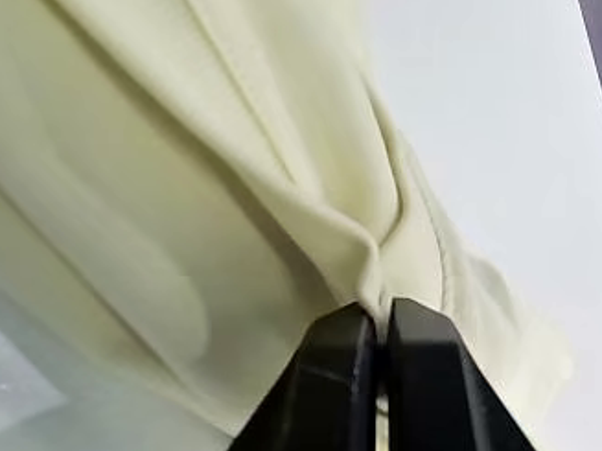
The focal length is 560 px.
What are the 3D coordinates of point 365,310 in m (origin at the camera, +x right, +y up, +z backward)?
(0.011, -0.014, -0.091)

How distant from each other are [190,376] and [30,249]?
0.100ft

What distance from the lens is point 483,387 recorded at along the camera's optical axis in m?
0.069

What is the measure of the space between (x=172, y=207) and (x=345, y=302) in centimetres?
3.3

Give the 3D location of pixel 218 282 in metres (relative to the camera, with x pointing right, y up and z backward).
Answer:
(-0.014, -0.010, -0.097)

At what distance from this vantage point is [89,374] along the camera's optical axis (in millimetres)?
89

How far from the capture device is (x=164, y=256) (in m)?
0.095

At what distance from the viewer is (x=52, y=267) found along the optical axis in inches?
3.56

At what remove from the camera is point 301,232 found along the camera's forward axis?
98 millimetres

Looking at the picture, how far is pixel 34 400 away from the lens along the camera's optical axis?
8.4 cm

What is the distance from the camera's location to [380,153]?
0.116m

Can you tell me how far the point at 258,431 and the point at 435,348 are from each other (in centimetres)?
2.6

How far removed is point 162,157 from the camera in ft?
0.312

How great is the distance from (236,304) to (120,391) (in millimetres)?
22

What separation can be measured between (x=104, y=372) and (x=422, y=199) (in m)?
0.073

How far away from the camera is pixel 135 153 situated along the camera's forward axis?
9.4 centimetres

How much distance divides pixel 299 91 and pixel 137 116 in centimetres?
3.5

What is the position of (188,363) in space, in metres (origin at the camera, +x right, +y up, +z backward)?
(-0.018, -0.023, -0.095)
